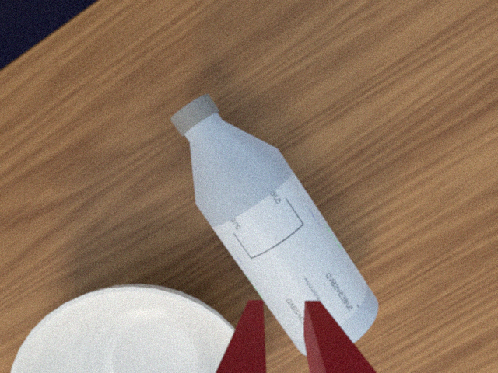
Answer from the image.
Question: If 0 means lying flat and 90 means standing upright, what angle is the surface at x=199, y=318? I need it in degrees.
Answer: 39 degrees

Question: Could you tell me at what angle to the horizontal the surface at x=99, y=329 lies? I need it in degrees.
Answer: 35 degrees

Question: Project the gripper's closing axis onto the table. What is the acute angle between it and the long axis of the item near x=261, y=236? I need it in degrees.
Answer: 56 degrees

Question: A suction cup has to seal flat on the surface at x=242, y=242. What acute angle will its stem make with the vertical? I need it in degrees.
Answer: 33 degrees

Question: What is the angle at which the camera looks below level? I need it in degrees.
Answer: 81 degrees

